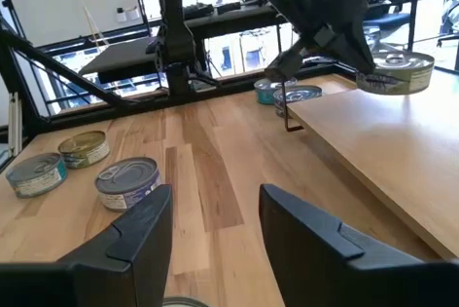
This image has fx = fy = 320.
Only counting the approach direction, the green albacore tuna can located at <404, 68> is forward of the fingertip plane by 296 mm.
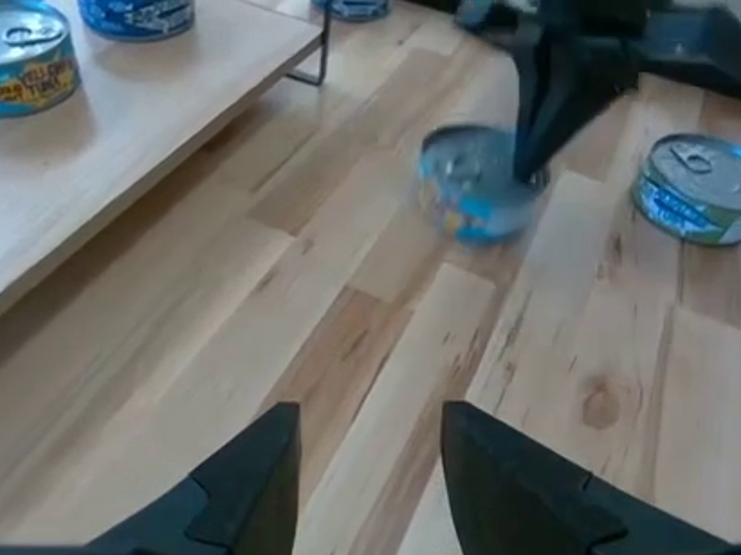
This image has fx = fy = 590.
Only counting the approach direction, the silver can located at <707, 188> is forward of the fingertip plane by 295 mm.
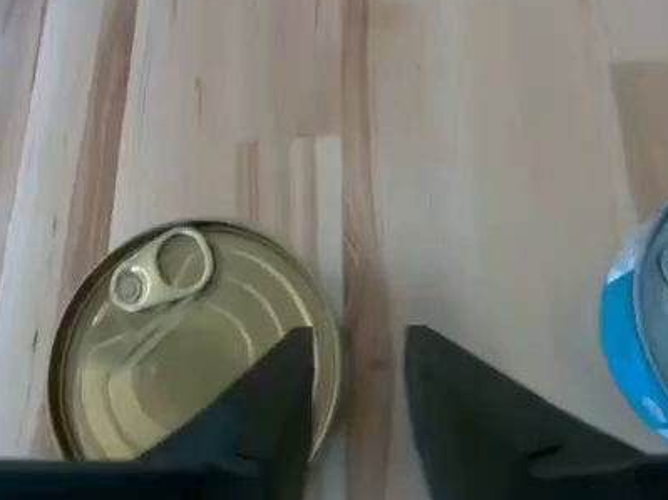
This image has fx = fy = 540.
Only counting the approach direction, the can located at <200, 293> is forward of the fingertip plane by 75 mm.
